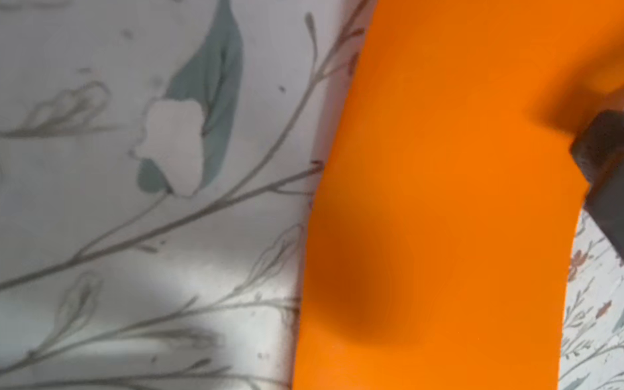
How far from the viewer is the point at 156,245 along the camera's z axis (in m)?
0.082

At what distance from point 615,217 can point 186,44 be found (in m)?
0.093

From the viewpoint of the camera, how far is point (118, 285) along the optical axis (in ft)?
0.272

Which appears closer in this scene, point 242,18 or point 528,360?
point 242,18

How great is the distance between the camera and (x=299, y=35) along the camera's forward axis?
0.076m

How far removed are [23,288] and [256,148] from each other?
43 millimetres

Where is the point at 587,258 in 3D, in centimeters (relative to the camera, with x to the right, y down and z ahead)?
(10.1, 2.2, 15.5)

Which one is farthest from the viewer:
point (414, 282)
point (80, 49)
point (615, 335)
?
point (615, 335)

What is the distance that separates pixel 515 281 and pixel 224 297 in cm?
9.1

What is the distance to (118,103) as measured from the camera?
0.227 ft

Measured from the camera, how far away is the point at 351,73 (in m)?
0.083

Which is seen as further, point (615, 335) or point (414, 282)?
point (615, 335)

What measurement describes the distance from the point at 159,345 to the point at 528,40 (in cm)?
9.8

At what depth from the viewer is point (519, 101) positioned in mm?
101

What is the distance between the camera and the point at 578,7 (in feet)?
0.308

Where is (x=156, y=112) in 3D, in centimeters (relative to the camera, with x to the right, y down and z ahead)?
(-2.4, -1.2, 7.2)

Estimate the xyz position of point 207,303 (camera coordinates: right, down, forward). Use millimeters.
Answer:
(-21, 20, 93)

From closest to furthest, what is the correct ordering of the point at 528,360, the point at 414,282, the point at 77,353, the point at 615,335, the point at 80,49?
1. the point at 80,49
2. the point at 77,353
3. the point at 414,282
4. the point at 528,360
5. the point at 615,335

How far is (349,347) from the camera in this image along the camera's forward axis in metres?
0.116

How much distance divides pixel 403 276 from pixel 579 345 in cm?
12.6

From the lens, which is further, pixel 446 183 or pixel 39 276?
pixel 446 183

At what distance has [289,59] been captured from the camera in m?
0.077

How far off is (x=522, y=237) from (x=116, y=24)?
114 millimetres
